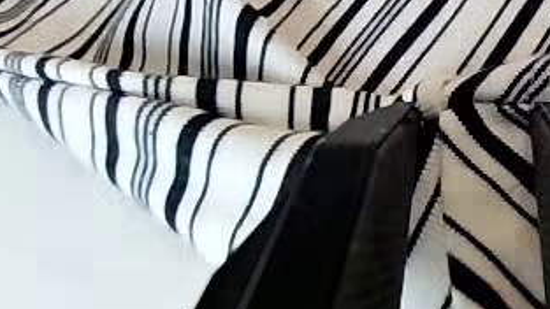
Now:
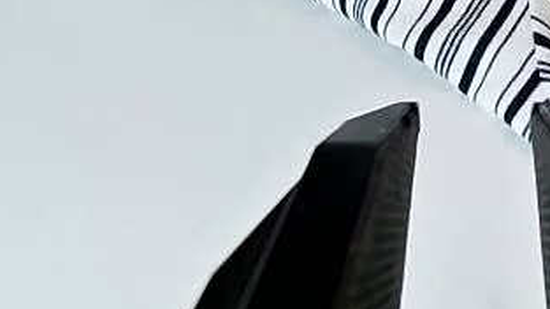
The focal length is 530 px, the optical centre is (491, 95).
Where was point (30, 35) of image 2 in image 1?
out of view
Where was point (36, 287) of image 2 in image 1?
out of view
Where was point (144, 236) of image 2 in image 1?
out of view
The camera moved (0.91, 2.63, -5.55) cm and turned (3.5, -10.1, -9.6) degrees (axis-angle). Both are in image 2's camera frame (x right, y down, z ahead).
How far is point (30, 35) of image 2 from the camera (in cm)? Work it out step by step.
Same point in image 1: out of view, so can't triangulate
Estimated depth ≈ 23.2 cm
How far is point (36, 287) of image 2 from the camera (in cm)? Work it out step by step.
Same point in image 1: out of view, so can't triangulate
Estimated depth ≈ 16.1 cm
